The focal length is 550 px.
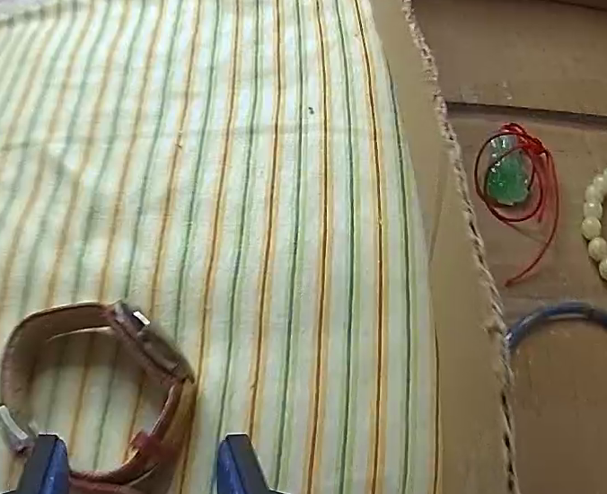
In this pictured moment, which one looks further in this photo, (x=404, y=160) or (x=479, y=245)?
(x=404, y=160)

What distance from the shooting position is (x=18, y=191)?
19.5 centimetres

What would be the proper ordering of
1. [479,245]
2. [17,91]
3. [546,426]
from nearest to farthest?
[479,245] < [546,426] < [17,91]

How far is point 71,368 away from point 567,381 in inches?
6.21

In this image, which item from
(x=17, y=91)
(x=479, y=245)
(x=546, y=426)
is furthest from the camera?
(x=17, y=91)

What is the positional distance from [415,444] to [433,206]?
67 millimetres

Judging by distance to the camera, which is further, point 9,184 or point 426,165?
point 9,184

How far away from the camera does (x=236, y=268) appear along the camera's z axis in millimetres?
178

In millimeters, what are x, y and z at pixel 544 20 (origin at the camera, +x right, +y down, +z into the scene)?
(122, -108, 233)

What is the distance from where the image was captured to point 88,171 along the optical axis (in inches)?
7.80

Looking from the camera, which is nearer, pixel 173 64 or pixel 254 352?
pixel 254 352

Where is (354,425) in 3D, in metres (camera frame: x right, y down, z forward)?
(0.016, 0.050, 0.155)

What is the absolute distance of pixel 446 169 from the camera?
13.0 centimetres

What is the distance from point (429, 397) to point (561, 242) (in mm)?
74

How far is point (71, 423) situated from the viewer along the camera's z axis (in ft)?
0.501

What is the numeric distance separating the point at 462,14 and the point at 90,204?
7.21 inches

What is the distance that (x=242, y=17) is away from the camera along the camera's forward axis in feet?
0.777

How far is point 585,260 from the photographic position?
176mm

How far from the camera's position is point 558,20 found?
234 millimetres

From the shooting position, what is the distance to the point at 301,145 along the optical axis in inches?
7.92

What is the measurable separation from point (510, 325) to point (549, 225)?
42mm

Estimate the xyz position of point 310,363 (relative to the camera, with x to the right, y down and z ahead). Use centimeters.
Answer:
(0.3, 3.4, 16.3)

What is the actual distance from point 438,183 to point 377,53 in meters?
0.102
